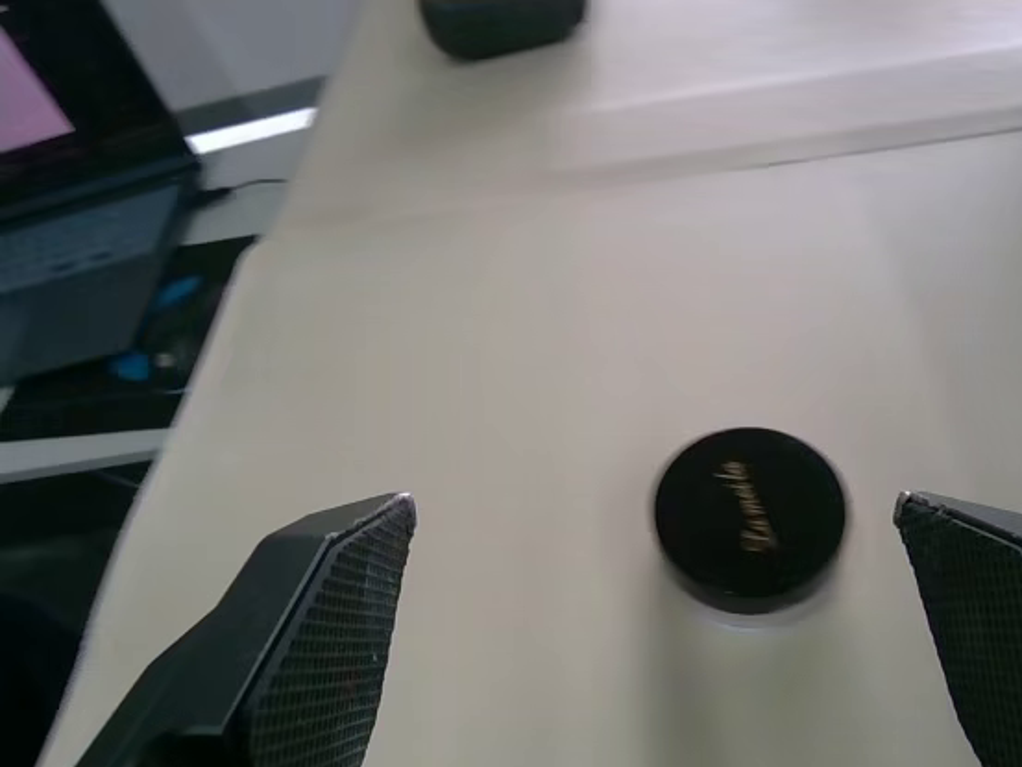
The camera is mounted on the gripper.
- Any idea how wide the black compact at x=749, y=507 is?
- about 4.8 centimetres
